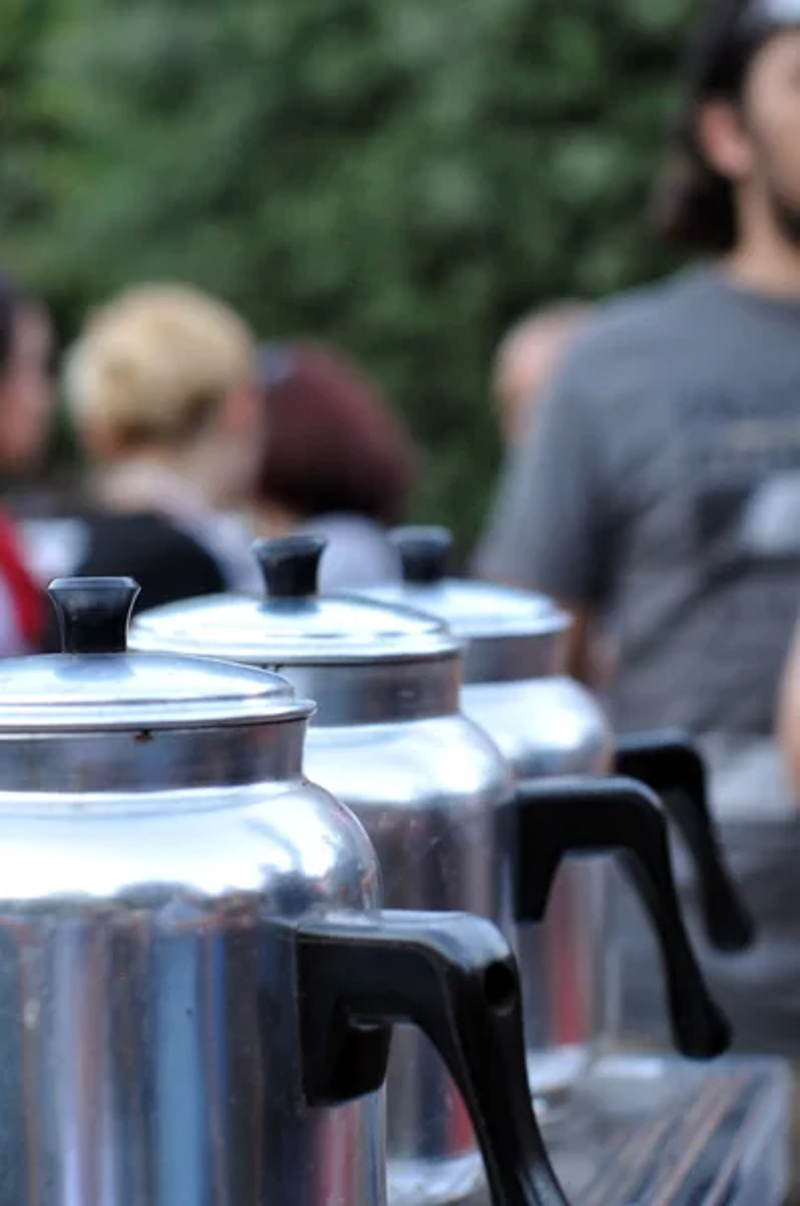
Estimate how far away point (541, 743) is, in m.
2.187
